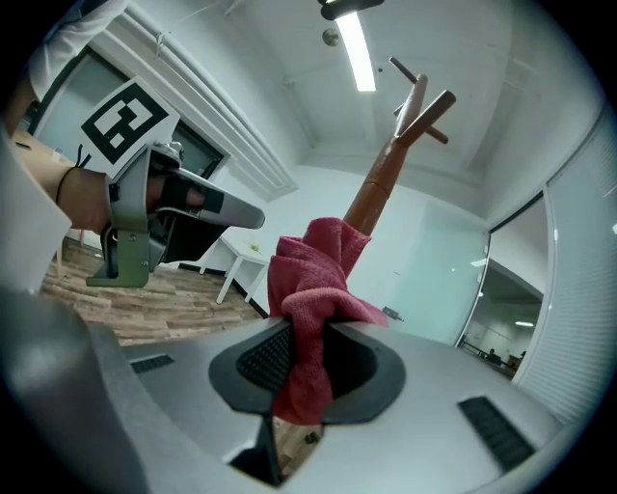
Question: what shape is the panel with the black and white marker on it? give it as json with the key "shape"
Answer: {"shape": "square"}

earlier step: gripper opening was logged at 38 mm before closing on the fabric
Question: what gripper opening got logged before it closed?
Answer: 38 mm

Question: Find the distance between the point at 412,170 and the camera. Round it.
Answer: 6 ft from the camera.

Question: The cloth seen at 313,290: less than 0.4 ft from camera? Reply YES or NO.
Answer: YES.

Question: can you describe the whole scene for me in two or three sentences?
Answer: a gripper is pinching a reddish-pink cloth beside a brown wooden stand with pegs at the top, in a bright white room with a wood-look floor. on the left, a person's arm is by a second gripper-like device with a black and white square marker on it. there's a white table in the back and an opening on the right into another area.

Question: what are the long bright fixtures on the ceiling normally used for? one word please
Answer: lighting

